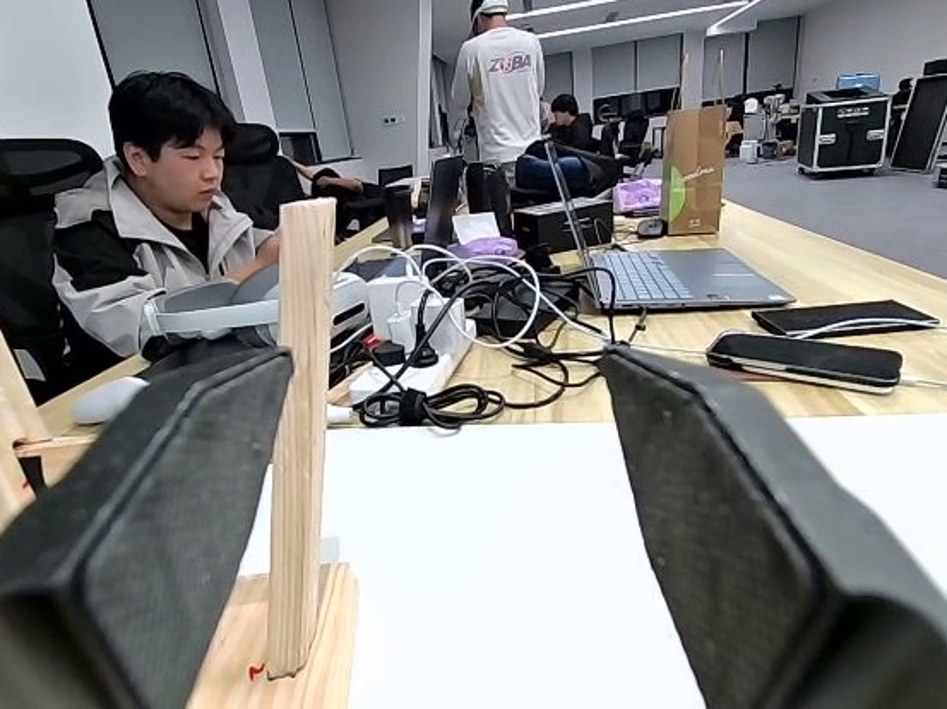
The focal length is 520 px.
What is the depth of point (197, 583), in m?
0.069
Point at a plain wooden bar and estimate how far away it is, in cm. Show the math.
Pixel: (310, 220)
Opposite edges: (293, 674), (307, 200)
Size in pixels = √((307 - 293)² + (674 - 200)²) = 474 px
Real size ≈ 21.7 cm
Distance from the camera = focal length × real size / size in pixels = 520 × 21.7 / 474 = 23.8 cm
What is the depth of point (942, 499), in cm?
32.8
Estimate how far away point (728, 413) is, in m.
0.066
